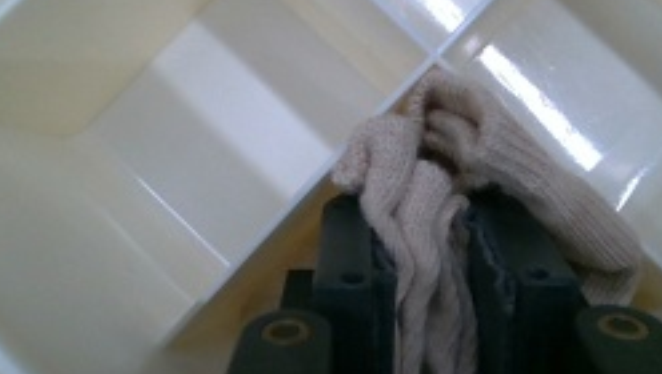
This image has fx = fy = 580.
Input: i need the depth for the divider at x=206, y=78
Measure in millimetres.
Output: 143 mm
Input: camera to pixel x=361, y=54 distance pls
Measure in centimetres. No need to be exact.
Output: 13 cm
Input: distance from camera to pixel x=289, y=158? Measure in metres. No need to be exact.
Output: 0.14 m
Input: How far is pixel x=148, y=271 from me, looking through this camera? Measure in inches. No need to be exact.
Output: 5 in
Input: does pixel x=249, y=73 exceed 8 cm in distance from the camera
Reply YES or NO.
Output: YES
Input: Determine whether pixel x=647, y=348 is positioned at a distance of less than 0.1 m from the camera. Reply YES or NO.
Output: YES
